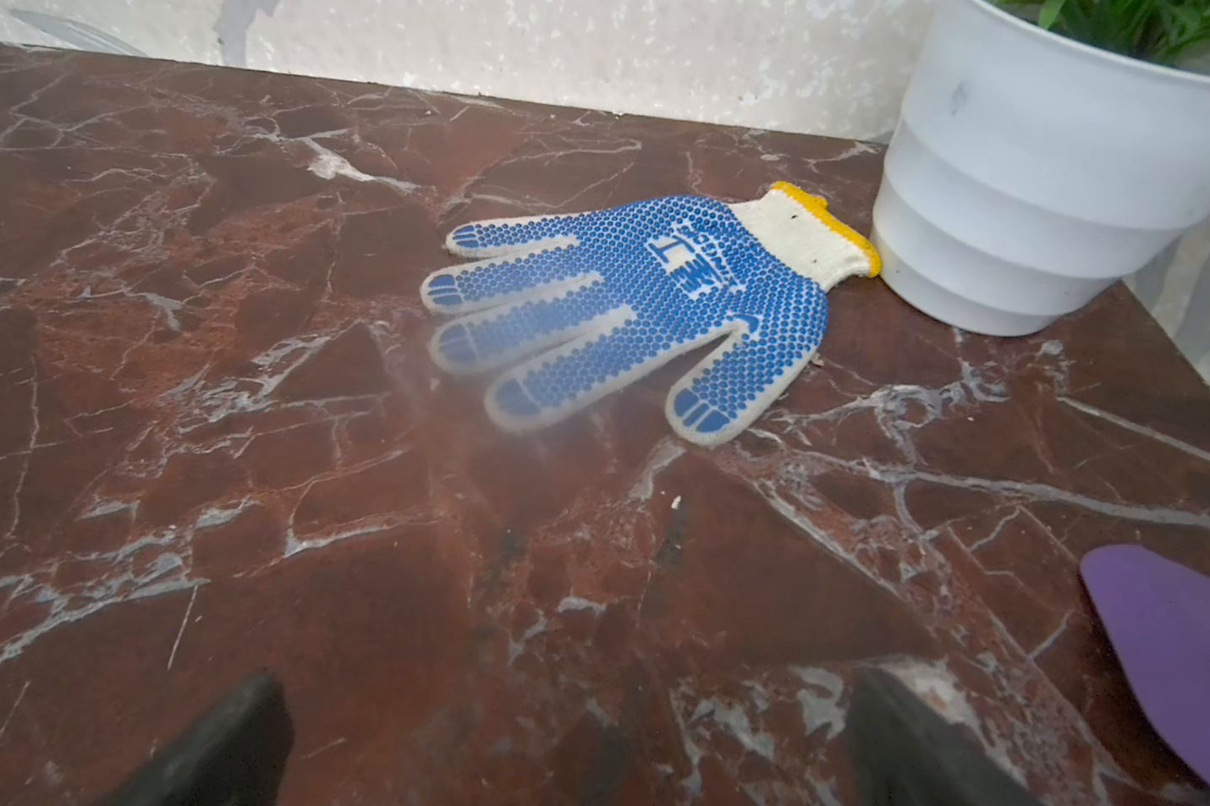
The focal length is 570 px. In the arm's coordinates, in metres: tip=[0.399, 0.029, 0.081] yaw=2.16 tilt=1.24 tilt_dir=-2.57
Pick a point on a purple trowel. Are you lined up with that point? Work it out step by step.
Purple trowel: pixel (1176, 633)
Spot straight below the gripper: (552, 791)
Offset right in the image ≈ 0.184 m
Offset up in the image ≈ 0.037 m
Image right, in the arm's axes = (cos(yaw), sin(yaw)) = (cos(2.16), sin(2.16)) = (-0.556, 0.831)
Image up, in the arm's axes = (-sin(yaw), cos(yaw)) = (-0.831, -0.556)
Move = offset right × image right + offset up × image up = 0.184 × (-0.556, 0.831) + 0.037 × (-0.831, -0.556) = (-0.133, 0.132) m
New position = tip + move = (0.399, 0.029) + (-0.133, 0.132) = (0.266, 0.161) m
Length of the move = √((-0.133)² + 0.132²) = 0.187 m
Lined up (within 0.02 m)? 0.187 ≥ 0.02, so no
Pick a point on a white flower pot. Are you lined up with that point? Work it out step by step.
White flower pot: pixel (1064, 150)
Spot straight below the gripper: (552, 791)
Offset right in the image ≈ 0.171 m
Offset up in the image ≈ 0.162 m
Image right, in the arm's axes = (cos(yaw), sin(yaw)) = (cos(2.16), sin(2.16)) = (-0.556, 0.831)
Image up, in the arm's axes = (-sin(yaw), cos(yaw)) = (-0.831, -0.556)
Move = offset right × image right + offset up × image up = 0.171 × (-0.556, 0.831) + 0.162 × (-0.831, -0.556) = (-0.230, 0.052) m
New position = tip + move = (0.399, 0.029) + (-0.230, 0.052) = (0.169, 0.081) m
Length of the move = √((-0.230)² + 0.052²) = 0.236 m
Lined up (within 0.02 m)? 0.236 ≥ 0.02, so no
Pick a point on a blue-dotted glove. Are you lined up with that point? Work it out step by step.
Blue-dotted glove: pixel (601, 292)
Spot straight below the gripper: (552, 791)
Offset right in the image ≈ 0.017 m
Offset up in the image ≈ 0.179 m
Image right, in the arm's axes = (cos(yaw), sin(yaw)) = (cos(2.16), sin(2.16)) = (-0.556, 0.831)
Image up, in the arm's axes = (-sin(yaw), cos(yaw)) = (-0.831, -0.556)
Move = offset right × image right + offset up × image up = 0.017 × (-0.556, 0.831) + 0.179 × (-0.831, -0.556) = (-0.158, -0.085) m
New position = tip + move = (0.399, 0.029) + (-0.158, -0.085) = (0.241, -0.056) m
Length of the move = √((-0.158)² + (-0.085)²) = 0.179 m
Lined up (within 0.02 m)? 0.179 ≥ 0.02, so no
